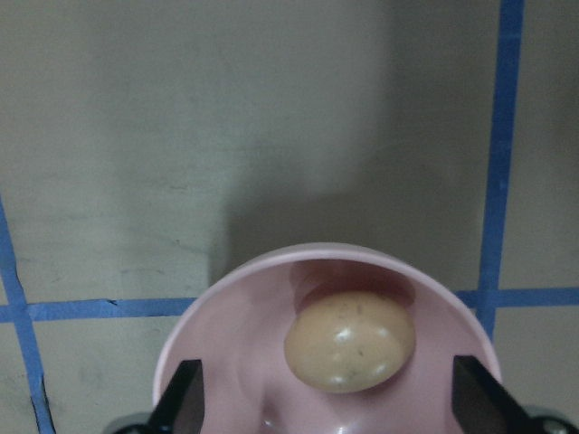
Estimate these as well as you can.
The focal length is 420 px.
the egg relative offset (hand frame): right by 1 cm, up by 0 cm, forward by 2 cm
